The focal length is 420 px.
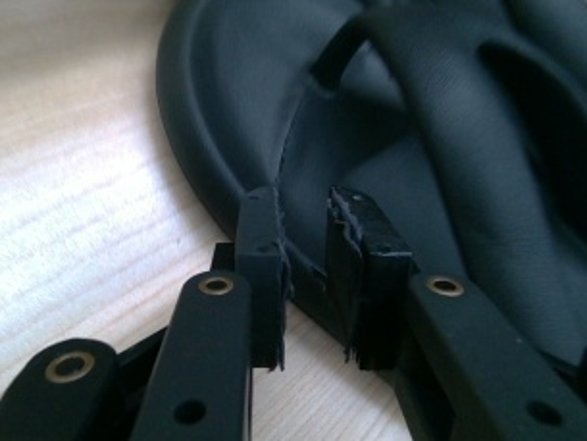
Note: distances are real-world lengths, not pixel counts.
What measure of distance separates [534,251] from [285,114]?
84 millimetres

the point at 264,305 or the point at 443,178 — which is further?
the point at 443,178

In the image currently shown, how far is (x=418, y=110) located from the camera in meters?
0.109

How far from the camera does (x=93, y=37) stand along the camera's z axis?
0.139 meters

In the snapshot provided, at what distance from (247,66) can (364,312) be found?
0.096 metres

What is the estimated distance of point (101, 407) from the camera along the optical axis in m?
0.053

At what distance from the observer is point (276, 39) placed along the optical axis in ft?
0.497

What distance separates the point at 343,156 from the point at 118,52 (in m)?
0.087

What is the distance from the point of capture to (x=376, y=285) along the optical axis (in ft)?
0.258

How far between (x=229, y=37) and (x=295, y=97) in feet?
0.100

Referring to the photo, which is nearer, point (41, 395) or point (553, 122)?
point (41, 395)

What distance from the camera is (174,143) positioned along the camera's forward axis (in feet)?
0.446

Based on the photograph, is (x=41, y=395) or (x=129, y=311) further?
(x=129, y=311)

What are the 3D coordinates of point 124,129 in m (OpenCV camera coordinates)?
(-0.056, -0.030, 0.135)

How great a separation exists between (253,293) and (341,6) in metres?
0.143

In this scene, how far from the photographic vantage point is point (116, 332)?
0.118 metres

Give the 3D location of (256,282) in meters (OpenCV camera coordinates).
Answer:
(-0.007, 0.011, 0.075)

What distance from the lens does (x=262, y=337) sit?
77 mm

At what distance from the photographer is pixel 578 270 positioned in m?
0.165

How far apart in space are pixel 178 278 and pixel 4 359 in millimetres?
50

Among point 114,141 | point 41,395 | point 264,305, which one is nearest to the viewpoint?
point 41,395

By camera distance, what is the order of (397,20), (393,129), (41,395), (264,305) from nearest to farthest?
(41,395), (264,305), (397,20), (393,129)

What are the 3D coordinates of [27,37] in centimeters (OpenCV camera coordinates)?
(-8.7, -6.0, 12.9)
